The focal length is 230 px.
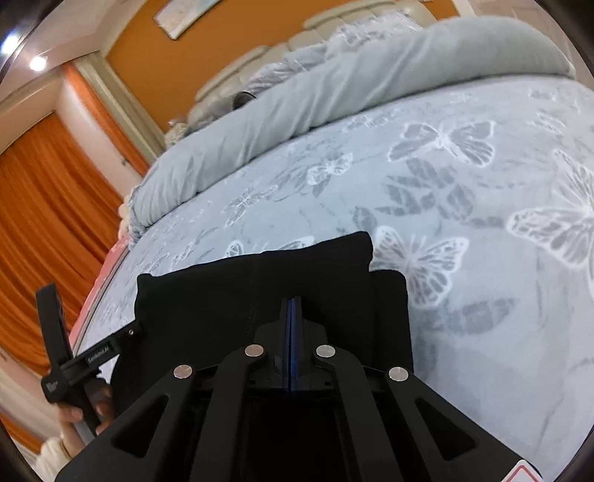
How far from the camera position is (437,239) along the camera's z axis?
136 millimetres

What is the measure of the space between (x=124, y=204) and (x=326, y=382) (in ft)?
8.404

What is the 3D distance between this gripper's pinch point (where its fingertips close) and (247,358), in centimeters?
6.2

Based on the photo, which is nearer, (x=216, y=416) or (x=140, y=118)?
(x=216, y=416)

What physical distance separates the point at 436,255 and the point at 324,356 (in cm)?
10.4

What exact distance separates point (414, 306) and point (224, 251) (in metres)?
0.242

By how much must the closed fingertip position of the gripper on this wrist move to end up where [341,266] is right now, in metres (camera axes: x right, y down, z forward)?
(0.024, -0.027, 0.004)

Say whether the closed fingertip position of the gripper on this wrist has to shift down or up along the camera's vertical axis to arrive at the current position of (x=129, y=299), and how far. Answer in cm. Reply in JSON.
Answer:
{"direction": "down", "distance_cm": 7.9}

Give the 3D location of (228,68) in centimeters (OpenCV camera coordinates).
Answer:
(-47.4, -123.9, 115.6)

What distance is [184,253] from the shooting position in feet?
1.254

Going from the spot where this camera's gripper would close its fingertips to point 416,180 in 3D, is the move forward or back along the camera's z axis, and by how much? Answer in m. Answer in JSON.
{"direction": "forward", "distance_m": 0.057}

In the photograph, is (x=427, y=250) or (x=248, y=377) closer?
(x=248, y=377)

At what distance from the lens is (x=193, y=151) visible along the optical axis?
0.667 metres

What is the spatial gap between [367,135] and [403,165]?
0.425 ft

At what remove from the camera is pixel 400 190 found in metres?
0.190

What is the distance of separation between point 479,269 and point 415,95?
0.422 m

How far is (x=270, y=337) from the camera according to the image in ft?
0.281

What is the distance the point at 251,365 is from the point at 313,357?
2.1 cm

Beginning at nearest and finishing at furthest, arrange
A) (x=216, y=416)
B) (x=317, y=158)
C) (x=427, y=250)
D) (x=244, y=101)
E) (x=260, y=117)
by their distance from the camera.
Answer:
(x=216, y=416), (x=427, y=250), (x=317, y=158), (x=260, y=117), (x=244, y=101)

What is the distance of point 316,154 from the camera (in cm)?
35.2

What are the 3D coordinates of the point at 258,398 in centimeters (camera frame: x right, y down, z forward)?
(-1.3, 4.7, 6.2)

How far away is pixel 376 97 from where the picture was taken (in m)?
0.378

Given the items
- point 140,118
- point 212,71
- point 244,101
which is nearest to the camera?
point 244,101

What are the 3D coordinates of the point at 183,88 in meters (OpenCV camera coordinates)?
(-0.959, -1.355, 1.394)

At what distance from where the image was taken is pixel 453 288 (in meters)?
0.110

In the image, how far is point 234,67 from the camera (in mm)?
1132

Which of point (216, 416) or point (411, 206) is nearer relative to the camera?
point (216, 416)
